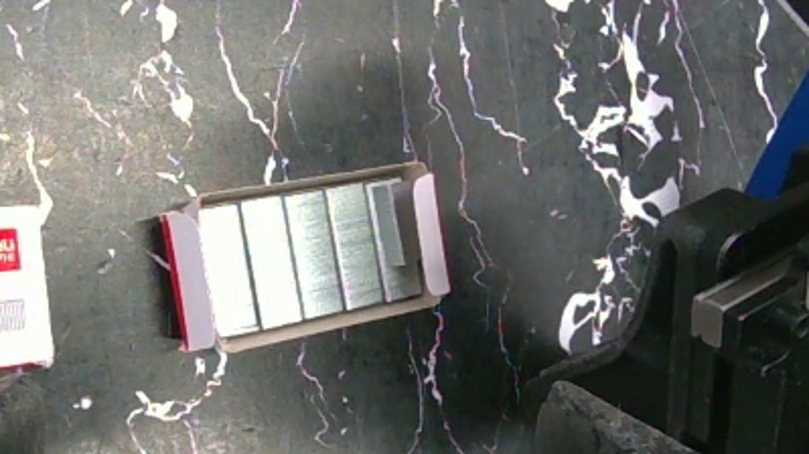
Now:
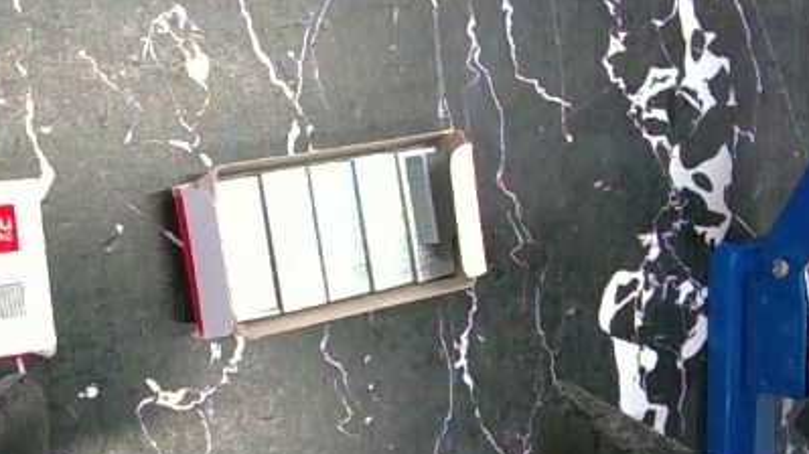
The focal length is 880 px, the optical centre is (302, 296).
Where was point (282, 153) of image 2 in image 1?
[260, 183]
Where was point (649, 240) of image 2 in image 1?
[604, 264]
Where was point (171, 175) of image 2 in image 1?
[158, 204]
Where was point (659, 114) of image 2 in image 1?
[609, 148]
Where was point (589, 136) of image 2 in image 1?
[543, 169]
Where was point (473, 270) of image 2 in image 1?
[437, 290]
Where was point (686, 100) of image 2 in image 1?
[633, 135]
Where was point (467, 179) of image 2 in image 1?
[429, 207]
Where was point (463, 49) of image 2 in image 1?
[424, 90]
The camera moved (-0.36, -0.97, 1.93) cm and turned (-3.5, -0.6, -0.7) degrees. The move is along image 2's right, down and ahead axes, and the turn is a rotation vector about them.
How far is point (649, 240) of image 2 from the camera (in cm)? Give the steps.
In image 1: (604, 264)
Lens distortion: small
With the camera's turn undone = (604, 264) rotated by (3.5, 0.6, 0.7) degrees = (616, 214)
Disparity in x = 616 − 649 = -33 px
Pixels from centre = 616 − 302 = 314 px
Depth = (focal length × move right − pixels from centre × move ahead) ÷ disparity = (880 × (-0.36) − 314 × 1.93) ÷ (-33) = (-316.8 − 606.02) ÷ (-33) = -922.82 ÷ (-33) = 28.0 cm
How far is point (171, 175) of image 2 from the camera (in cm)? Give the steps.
In image 1: (158, 204)
Lens distortion: small
With the camera's turn undone = (158, 204) rotated by (3.5, 0.6, 0.7) degrees = (168, 148)
Disparity in y = 148 − 175 = -27 px
Pixels from centre = 148 − 296 = -148 px
Depth = (focal length × move down − pixels from centre × move ahead) ÷ disparity = (880 × (-0.97) − (-148) × 1.93) ÷ (-27) = (-853.6 − (-285.64)) ÷ (-27) = -567.96 ÷ (-27) = 21.0 cm
